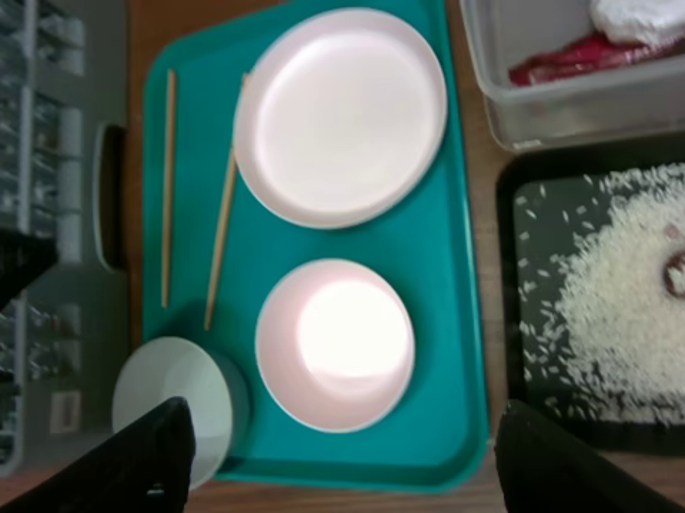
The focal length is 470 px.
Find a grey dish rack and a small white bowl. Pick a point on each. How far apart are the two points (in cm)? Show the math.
Grey dish rack: at (9, 66), depth ≈ 44.2 cm
Small white bowl: at (336, 329), depth ≈ 36.2 cm
Offset in the image plane ≈ 39.7 cm
Depth offset = 44.2 - 36.2 = 8.0 cm
Straight-line distance = √(offset in the image plane² + depth offset²) = √(39.7² + 8.0²) = 40.5 cm
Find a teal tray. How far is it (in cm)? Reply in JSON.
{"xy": [418, 451], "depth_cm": 34.2}
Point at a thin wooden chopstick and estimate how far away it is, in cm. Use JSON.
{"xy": [170, 77], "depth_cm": 47.1}
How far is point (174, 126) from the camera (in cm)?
46.6
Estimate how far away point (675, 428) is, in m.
0.287
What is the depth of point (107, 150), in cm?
47.5
